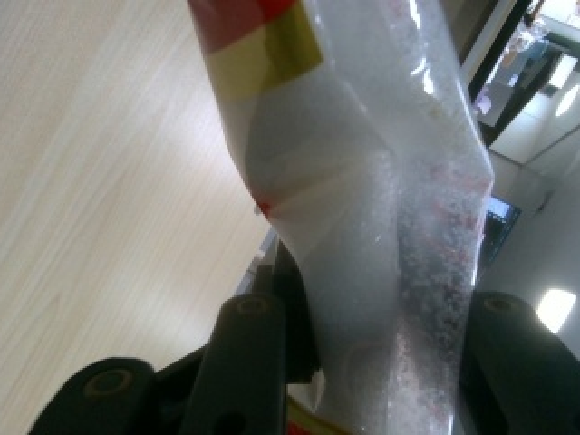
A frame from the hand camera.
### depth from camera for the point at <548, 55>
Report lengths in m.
2.819

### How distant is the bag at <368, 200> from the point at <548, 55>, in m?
3.576

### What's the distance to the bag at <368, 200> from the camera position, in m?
0.068

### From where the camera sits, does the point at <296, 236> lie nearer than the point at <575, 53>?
yes

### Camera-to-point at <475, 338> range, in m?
0.064

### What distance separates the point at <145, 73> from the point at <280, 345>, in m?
0.194

